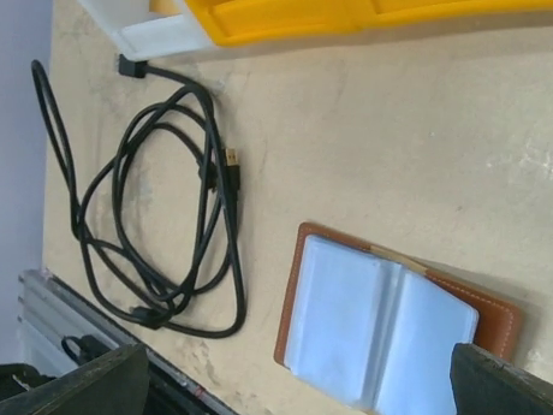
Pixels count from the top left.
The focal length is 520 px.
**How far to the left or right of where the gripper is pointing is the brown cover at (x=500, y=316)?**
Right: 10.0 cm

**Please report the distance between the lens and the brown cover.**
25.8 cm

